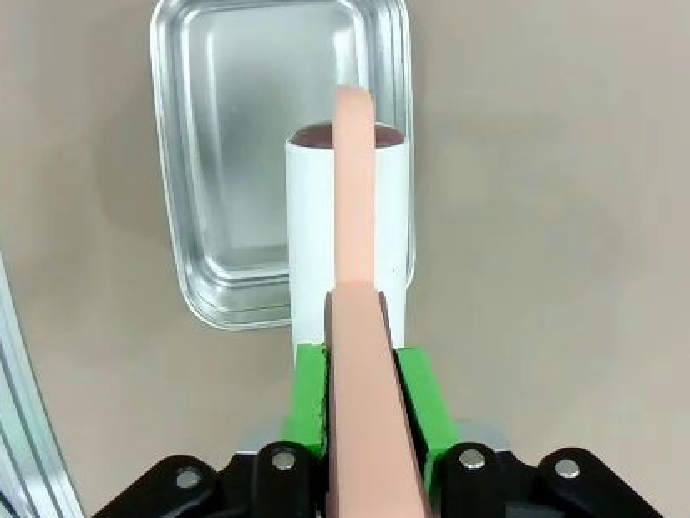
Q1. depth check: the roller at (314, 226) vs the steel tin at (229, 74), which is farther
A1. The steel tin lies farther out.

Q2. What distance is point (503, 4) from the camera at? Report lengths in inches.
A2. The depth is 13.7 in.

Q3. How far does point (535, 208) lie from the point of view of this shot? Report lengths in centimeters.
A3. Maybe 39.9 cm.

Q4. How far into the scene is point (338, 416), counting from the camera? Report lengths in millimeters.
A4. 120 mm.

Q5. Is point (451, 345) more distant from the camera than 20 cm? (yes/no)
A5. yes

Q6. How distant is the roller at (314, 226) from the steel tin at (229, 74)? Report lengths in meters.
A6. ~0.185 m

